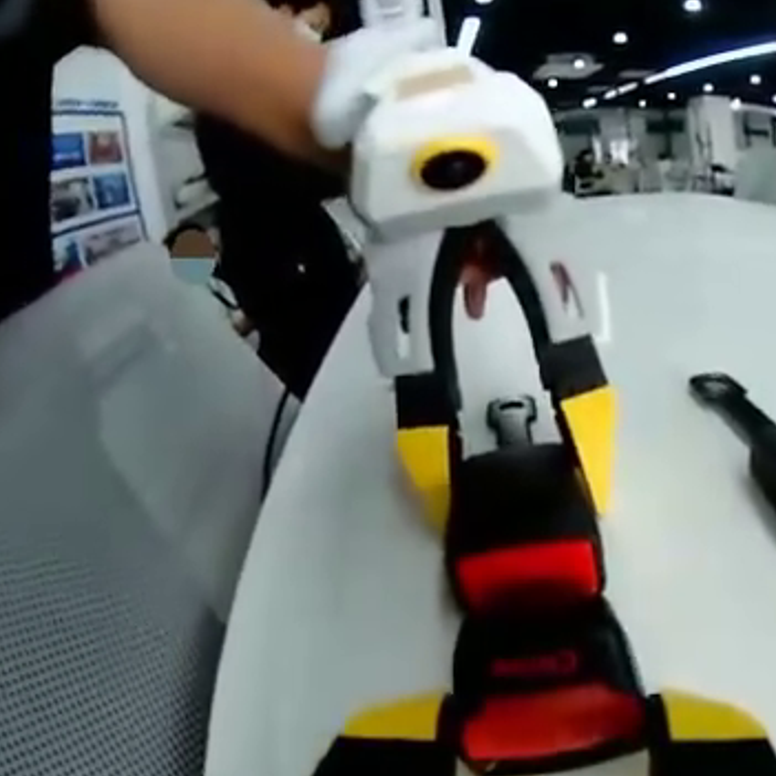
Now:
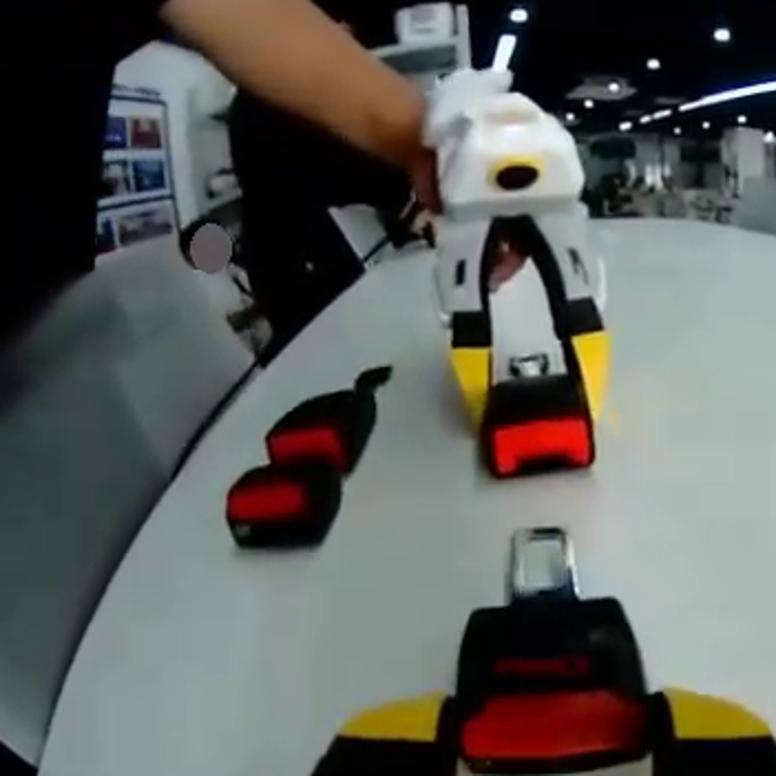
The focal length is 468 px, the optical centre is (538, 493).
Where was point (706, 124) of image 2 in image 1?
[671, 95]
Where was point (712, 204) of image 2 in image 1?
[687, 174]
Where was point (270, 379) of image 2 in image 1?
[326, 415]
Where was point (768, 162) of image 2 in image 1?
[736, 129]
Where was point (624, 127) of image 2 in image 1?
[588, 103]
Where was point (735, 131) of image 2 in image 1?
[701, 100]
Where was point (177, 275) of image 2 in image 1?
[174, 284]
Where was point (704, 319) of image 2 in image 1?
out of view
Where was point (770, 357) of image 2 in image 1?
out of view
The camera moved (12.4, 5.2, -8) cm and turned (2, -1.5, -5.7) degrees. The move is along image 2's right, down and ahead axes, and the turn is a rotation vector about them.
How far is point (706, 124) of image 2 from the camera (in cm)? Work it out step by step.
Same point in image 1: (671, 95)
Lens distortion: too large to triangulate
Estimated depth ~ 425.6 cm
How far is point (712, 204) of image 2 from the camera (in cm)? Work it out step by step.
Same point in image 1: (687, 174)
Lens distortion: too large to triangulate
Estimated depth ~ 426.7 cm
